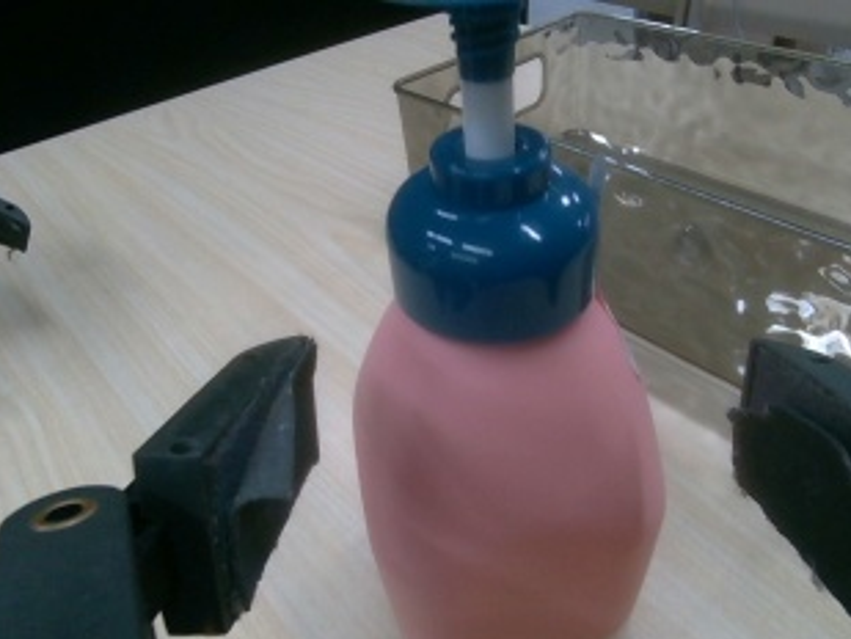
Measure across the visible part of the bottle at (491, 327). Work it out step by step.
Real size ≈ 4.7 cm
Edges: (371, 345), (608, 311)
Apparent size = √((608 − 371)² + (345 − 311)²) = 239 px
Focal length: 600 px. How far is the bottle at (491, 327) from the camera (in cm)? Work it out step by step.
Depth = focal length × real size / apparent size = 600 × 4.7 / 239 = 11.8 cm
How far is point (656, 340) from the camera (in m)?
0.252
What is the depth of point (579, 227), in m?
0.097
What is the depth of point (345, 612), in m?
0.183
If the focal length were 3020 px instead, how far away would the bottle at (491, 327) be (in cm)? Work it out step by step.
Depth = focal length × real size / apparent size = 3020 × 4.7 / 239 = 59.4 cm
